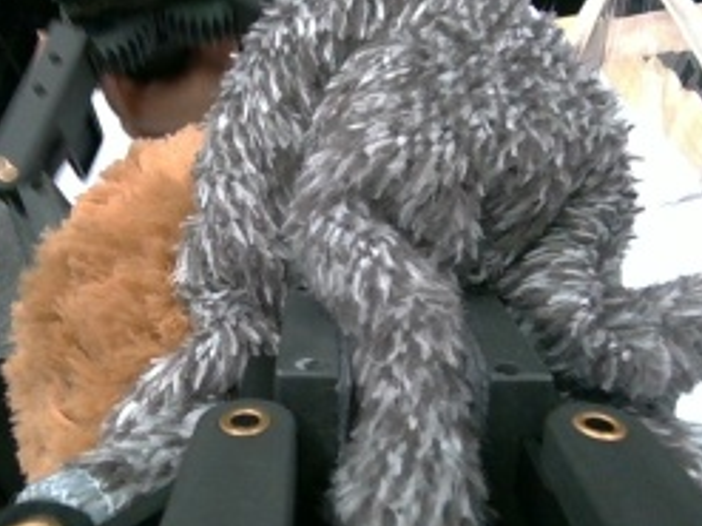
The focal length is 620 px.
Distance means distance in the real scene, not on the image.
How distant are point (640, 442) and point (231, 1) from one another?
16.8 centimetres

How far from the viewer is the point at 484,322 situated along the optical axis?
0.086m

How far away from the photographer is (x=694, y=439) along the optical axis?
8.6 centimetres

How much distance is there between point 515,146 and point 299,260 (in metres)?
0.034

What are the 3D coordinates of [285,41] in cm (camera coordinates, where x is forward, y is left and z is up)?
(9.2, 1.0, 3.3)

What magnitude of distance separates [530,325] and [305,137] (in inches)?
1.71

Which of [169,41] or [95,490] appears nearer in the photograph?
[95,490]

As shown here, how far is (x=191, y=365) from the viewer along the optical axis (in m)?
0.090

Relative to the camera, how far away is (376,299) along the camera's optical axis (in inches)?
3.09

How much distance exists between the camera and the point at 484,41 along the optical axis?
0.305ft

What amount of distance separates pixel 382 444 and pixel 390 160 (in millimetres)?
37

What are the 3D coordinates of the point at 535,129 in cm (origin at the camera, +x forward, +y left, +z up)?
(8.9, -2.6, 1.9)

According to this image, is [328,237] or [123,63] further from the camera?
[123,63]

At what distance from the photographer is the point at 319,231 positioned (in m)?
0.085

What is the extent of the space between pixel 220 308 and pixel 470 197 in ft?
0.132

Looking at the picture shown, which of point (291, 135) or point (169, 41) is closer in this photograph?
point (291, 135)

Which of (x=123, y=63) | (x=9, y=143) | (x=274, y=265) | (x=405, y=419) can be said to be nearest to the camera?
(x=405, y=419)

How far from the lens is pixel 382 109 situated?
86 mm

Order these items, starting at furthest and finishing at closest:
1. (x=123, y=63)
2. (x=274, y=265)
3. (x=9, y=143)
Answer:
(x=123, y=63)
(x=9, y=143)
(x=274, y=265)

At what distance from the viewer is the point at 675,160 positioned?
0.514 metres

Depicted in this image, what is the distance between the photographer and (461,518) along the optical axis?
0.220 ft

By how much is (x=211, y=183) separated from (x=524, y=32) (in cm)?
5.3

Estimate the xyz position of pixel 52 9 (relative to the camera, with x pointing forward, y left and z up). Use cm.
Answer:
(17.2, 8.5, 7.2)
